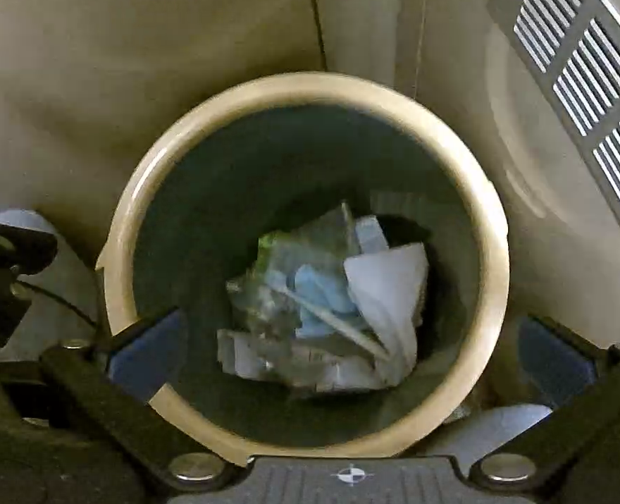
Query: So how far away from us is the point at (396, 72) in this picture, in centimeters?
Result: 51.5 centimeters from the camera.
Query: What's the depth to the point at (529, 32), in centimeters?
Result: Around 24.9 centimeters.
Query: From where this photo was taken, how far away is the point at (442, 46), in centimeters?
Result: 37.2 centimeters or so.
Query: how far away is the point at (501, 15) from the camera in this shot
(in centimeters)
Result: Around 26.9 centimeters.
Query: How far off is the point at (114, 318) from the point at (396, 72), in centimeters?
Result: approx 35.9 centimeters
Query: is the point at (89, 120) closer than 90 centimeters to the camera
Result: Yes.
